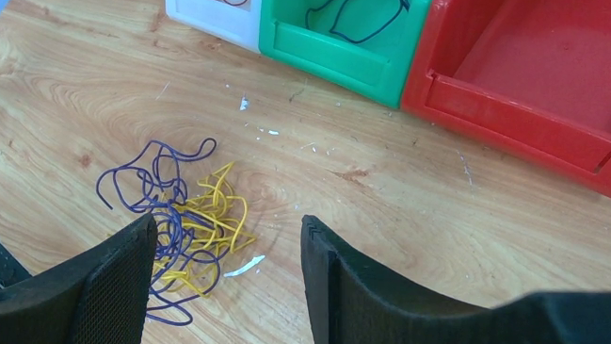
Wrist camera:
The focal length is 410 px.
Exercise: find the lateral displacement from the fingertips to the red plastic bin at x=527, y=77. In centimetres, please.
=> 19 centimetres to the right, more or less.
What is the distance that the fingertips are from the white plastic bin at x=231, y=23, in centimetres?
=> roughly 23 centimetres
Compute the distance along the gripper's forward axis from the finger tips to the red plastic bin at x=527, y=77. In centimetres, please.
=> Still 13 centimetres.
